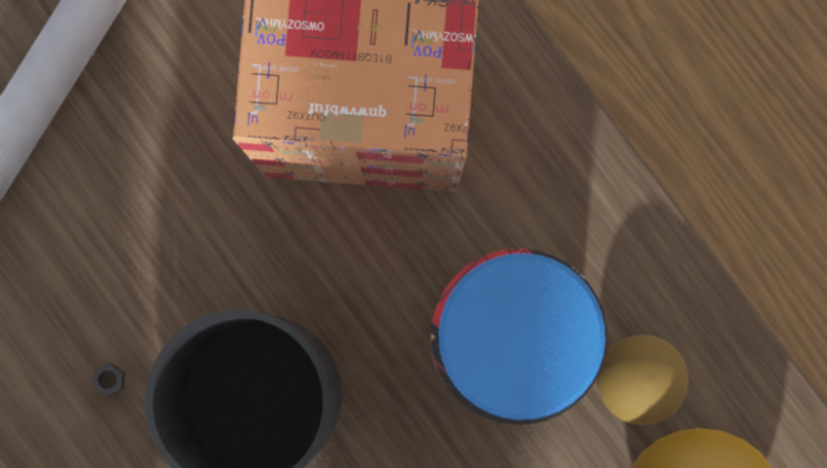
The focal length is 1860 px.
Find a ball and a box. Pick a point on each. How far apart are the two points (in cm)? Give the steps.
Ball: pixel (643, 379), depth ≈ 80.1 cm
Box: pixel (357, 90), depth ≈ 69.2 cm
Gap across the image ≈ 16.7 cm
Depth gap = 80.1 - 69.2 = 10.9 cm
Total distance = sqrt(gap across the image^2 + depth gap^2) = sqrt(16.7^2 + 10.9^2) = 19.9 cm
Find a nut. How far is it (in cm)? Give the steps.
Location: (98, 384)
Opposite edges: (93, 386), (124, 373)
Size in the image = sqrt((124 - 93)^2 + (386 - 373)^2) = 34 px
True size ≈ 1.5 cm
Depth = focal length * true size / size in the image = 1860 * 1.5 / 34 = 82.1 cm
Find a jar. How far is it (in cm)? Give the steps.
Location: (518, 336)
Opposite edges: (449, 282), (588, 390)
Size in the image = sqrt((588 - 449)^2 + (390 - 282)^2) = 176 px
True size ≈ 6.8 cm
Depth = focal length * true size / size in the image = 1860 * 6.8 / 176 = 71.9 cm
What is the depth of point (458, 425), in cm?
83.9
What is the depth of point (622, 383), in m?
0.80
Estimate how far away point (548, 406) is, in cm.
69.4
